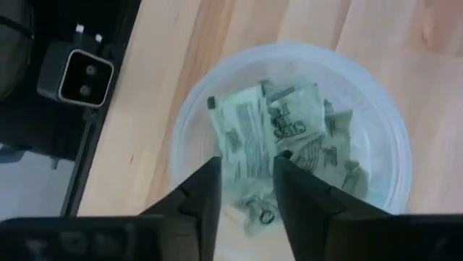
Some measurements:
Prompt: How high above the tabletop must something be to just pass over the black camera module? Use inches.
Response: It reaches 1.9 in.

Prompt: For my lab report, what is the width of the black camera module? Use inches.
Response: 1.5 in, roughly.

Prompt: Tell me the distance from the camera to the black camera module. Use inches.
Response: 7.8 in or so.

